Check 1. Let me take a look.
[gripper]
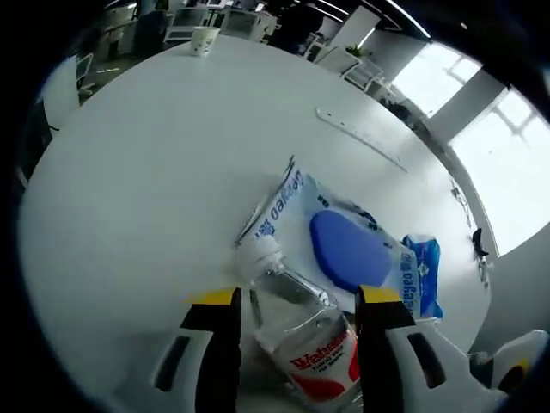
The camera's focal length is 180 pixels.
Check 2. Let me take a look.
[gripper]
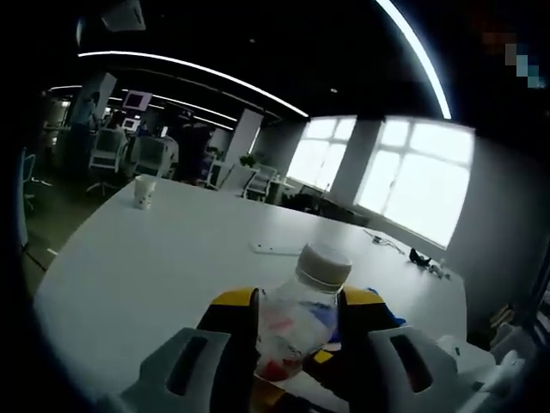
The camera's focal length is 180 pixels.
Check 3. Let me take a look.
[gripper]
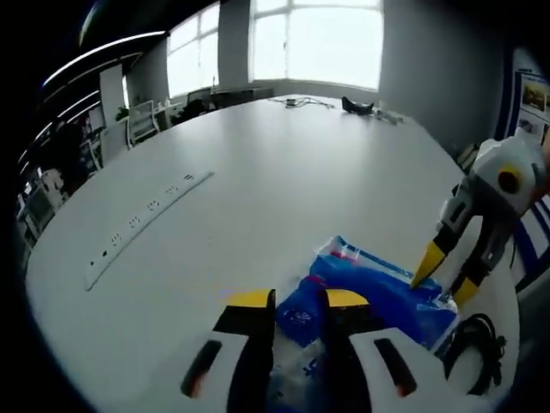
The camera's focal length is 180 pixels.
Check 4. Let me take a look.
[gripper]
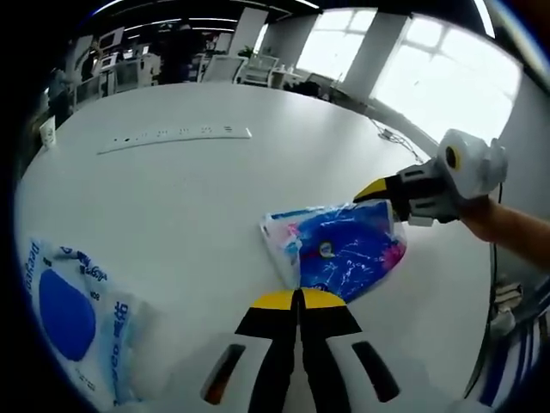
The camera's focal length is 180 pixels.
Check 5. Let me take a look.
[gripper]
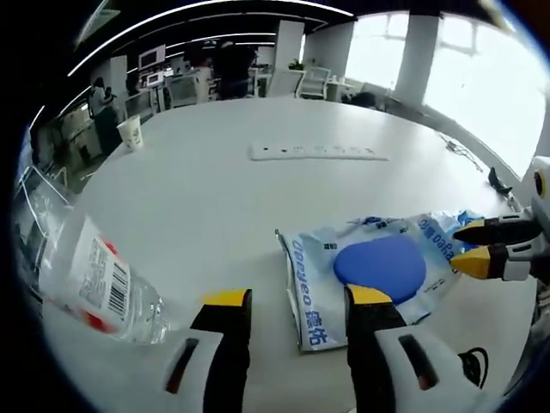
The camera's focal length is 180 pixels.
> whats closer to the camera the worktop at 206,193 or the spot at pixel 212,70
worktop at 206,193
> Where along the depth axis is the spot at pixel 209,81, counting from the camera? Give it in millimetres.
1693
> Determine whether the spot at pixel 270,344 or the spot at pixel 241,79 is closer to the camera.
spot at pixel 270,344
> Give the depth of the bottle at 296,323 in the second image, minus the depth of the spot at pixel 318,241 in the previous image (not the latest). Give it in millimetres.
-51
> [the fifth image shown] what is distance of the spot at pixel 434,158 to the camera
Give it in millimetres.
453
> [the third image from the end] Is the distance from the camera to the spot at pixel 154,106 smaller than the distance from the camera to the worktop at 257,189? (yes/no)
No
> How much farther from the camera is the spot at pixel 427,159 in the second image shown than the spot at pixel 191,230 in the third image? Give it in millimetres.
1867
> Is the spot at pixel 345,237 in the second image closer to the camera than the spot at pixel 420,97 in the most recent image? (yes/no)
Yes
